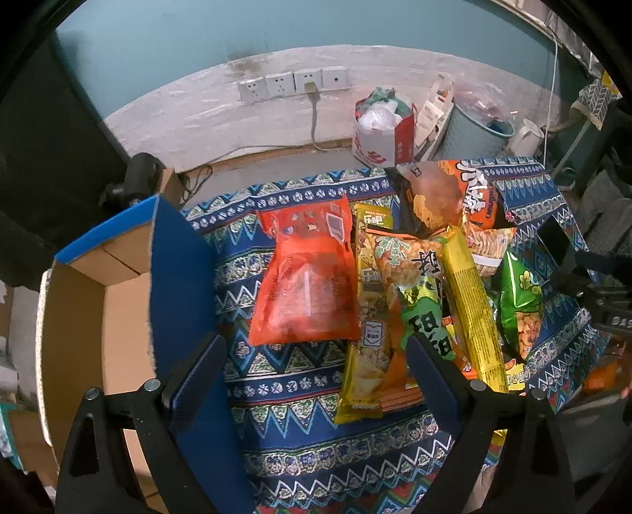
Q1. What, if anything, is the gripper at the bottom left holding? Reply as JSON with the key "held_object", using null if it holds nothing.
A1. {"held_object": null}

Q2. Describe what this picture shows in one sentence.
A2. Black robot grippers are over a table with a blue patterned cloth, where colourful snack packets lie in a pile beside an open blue cardboard box.

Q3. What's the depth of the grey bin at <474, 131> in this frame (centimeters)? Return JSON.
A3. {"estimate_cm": 54.0}

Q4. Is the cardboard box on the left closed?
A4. No, it's open.

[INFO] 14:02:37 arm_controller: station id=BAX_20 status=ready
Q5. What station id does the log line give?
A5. The station id is BAX_20.

